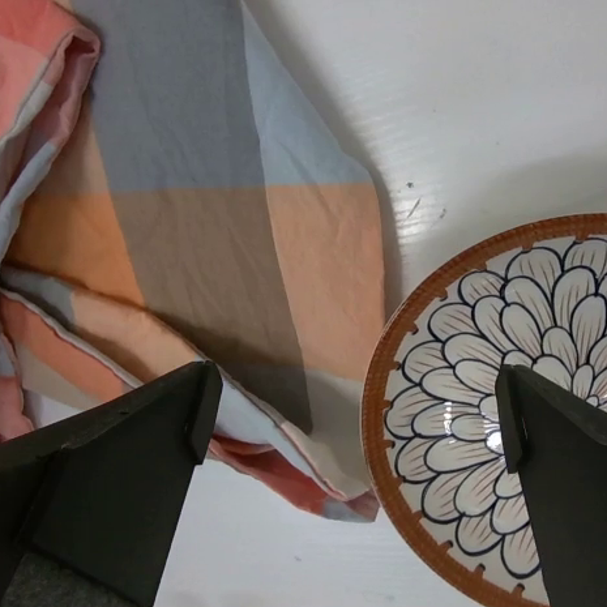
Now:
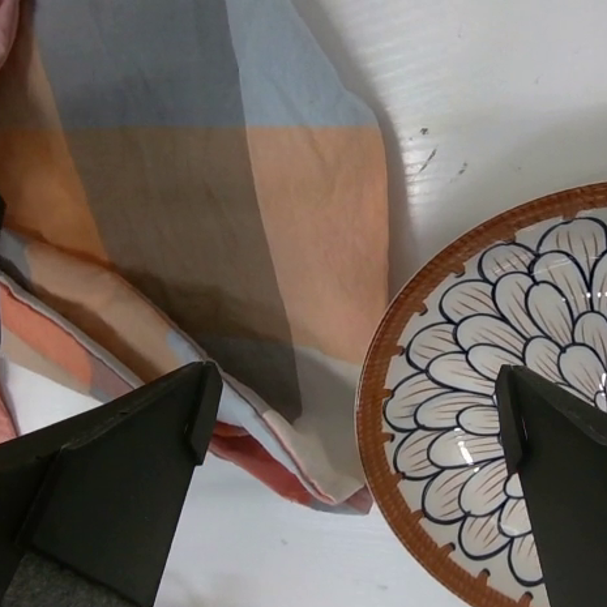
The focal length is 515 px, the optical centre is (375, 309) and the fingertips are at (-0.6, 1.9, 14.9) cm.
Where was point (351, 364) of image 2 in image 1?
[355, 382]
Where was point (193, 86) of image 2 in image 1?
[222, 155]
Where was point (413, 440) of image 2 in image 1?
[411, 447]
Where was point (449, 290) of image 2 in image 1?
[435, 312]
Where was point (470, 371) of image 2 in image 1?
[458, 383]
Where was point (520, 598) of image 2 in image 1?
[513, 589]
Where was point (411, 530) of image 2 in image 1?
[413, 529]
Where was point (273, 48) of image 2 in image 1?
[287, 124]
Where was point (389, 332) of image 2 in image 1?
[387, 349]
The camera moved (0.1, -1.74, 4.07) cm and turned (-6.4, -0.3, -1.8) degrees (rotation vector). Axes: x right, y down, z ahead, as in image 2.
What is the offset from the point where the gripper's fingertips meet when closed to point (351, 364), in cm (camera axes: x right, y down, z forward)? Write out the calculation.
Same point in image 1: (355, 382)
Lens distortion: small
Without the rotation = (355, 382) rotated by (6.4, 0.3, 1.8) degrees = (357, 323)
Disparity in y = 323 - 364 = -41 px
Pixels from centre = 323 - 309 = 14 px
Depth = (focal length * move down - pixels from centre * move ahead) / disparity = (515 * (-1.74) - 14 * 4.07) / (-41) = (-896.1 - 56.98) / (-41) = -953.08 / (-41) = 23.2 cm
Right of the camera = (x - centre x) * depth / focal length = (351 - 375) * 23.2 / 515 = -1.1 cm
Down from the camera = (y - centre y) * depth / focal length = (364 - 309) * 23.2 / 515 = 2.5 cm
From the fingertips = (right, down, depth) - fingertips = (-1.1, 2.5, 23.2) - (-0.6, 1.9, 14.9) = (-0.5, 0.6, 8.3) cm
Between the fingers? no
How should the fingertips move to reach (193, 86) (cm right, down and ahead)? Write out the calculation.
Same point in image 1: (222, 155)
Lens distortion: small
Without the rotation = (222, 155) rotated by (6.4, 0.3, 1.8) degrees = (225, 85)
Disparity in x = 225 - 193 = 32 px
Pixels from centre = 225 - 375 = -150 px
Depth = (focal length * move right - pixels from centre * move ahead) / disparity = (515 * 0.1 - (-150) * 4.07) / 32 = (51.5 - (-610.5)) / 32 = 662 / 32 = 20.7 cm
Right of the camera ≈ -7.4 cm
Down from the camera ≈ -9.1 cm
From the fingertips = (right, down, depth) - fingertips = (-7.4, -9.1, 20.7) - (-0.6, 1.9, 14.9) = (-6.8, -11.0, 5.8) cm
Between the fingers? no
